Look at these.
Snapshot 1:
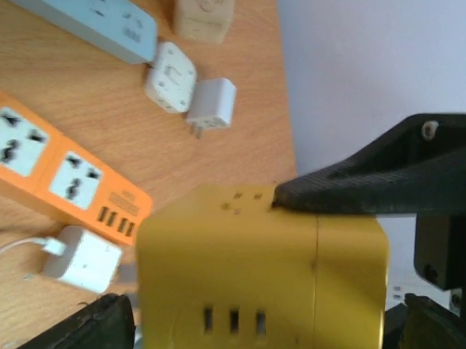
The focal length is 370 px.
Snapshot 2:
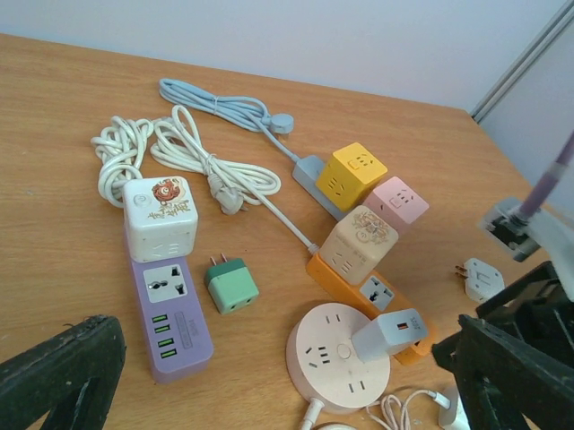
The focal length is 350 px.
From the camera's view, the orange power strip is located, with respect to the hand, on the right.
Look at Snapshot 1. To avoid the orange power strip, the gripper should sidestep right.
